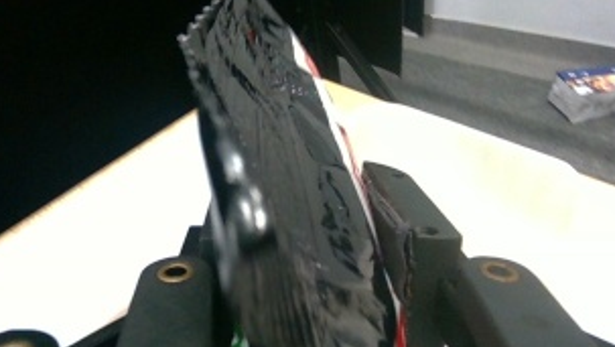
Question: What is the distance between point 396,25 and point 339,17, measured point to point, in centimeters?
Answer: about 20.1 centimeters

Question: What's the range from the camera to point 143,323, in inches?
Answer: about 2.4 inches

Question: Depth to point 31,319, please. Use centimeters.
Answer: about 31.1 centimeters

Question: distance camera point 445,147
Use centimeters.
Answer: about 26.0 centimeters

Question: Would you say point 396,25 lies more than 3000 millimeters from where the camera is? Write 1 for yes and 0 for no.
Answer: 0

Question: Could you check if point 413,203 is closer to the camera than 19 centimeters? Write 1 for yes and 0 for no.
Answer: 1

